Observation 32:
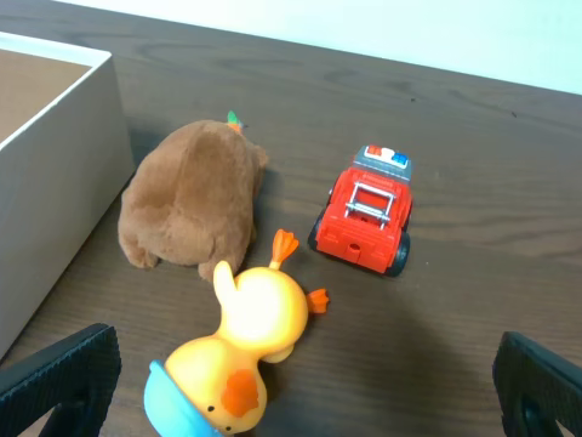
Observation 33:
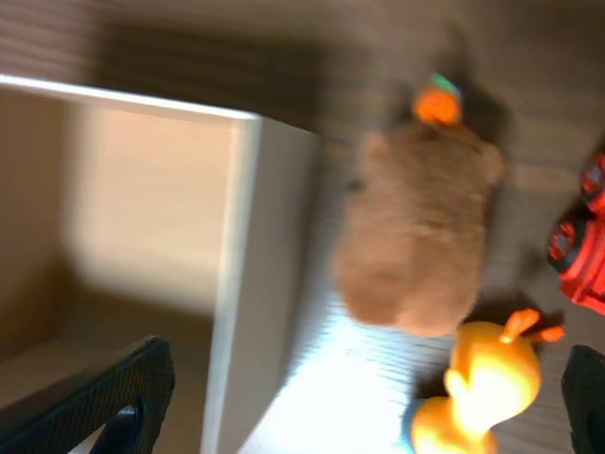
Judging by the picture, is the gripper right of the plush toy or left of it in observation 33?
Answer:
Left.
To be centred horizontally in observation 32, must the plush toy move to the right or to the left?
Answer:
Right.
